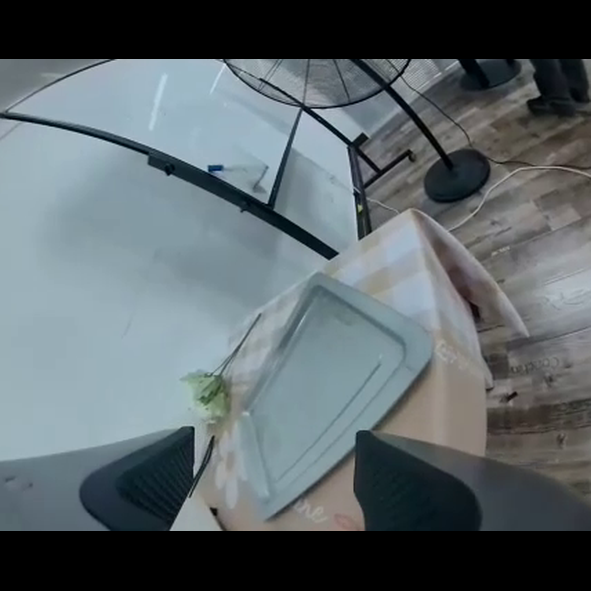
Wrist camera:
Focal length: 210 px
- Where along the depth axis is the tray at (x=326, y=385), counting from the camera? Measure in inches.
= 8.9
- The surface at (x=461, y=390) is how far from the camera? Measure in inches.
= 6.1
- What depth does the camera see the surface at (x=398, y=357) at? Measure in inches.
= 6.8
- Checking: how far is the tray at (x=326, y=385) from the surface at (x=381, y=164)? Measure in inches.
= 79.7
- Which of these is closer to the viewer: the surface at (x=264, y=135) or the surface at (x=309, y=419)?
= surface at (x=309, y=419)
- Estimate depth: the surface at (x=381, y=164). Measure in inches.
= 65.4
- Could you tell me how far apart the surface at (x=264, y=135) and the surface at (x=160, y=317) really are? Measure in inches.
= 28.3
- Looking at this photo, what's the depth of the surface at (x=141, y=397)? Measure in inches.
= 16.6
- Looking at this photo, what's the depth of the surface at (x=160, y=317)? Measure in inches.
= 21.2
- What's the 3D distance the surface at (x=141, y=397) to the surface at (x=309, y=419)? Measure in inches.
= 19.3
